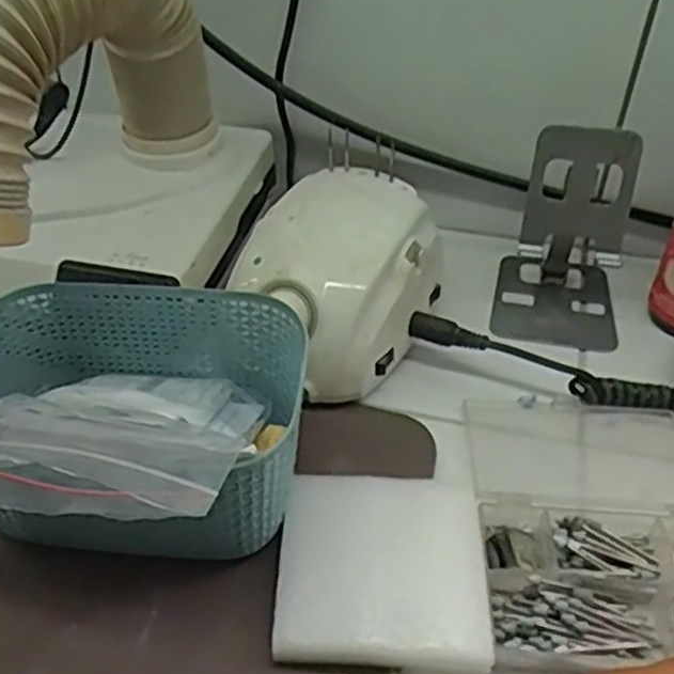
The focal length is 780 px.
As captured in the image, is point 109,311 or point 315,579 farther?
point 109,311

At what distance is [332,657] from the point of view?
33.2 cm

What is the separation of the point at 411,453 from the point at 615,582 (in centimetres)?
11.4

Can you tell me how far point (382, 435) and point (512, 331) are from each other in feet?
0.427

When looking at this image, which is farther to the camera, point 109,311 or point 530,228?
point 530,228

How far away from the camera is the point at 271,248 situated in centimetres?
46.1

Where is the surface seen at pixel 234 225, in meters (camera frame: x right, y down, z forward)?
(-0.068, -0.073, 0.513)

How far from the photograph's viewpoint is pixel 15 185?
0.323 metres

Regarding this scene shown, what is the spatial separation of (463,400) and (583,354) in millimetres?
89

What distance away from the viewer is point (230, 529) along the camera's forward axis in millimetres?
347

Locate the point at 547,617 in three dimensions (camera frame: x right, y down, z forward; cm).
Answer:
(9.1, 12.3, 34.9)

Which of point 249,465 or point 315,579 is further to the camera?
point 315,579

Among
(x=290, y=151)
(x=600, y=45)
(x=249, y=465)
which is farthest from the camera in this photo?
(x=600, y=45)

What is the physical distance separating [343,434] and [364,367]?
0.039 meters

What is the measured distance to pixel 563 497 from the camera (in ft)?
1.309

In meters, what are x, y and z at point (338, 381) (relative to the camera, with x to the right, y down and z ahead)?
(0.000, 0.025, 0.443)

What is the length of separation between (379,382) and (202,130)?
203 millimetres

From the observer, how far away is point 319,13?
1.718 ft

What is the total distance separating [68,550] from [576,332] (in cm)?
33.2

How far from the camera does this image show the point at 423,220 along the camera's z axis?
482mm

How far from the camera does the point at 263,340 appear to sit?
16.24 inches

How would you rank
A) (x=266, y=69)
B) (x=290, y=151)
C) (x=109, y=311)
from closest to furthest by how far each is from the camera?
(x=109, y=311)
(x=266, y=69)
(x=290, y=151)

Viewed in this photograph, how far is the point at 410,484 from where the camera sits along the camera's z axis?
1.310 feet
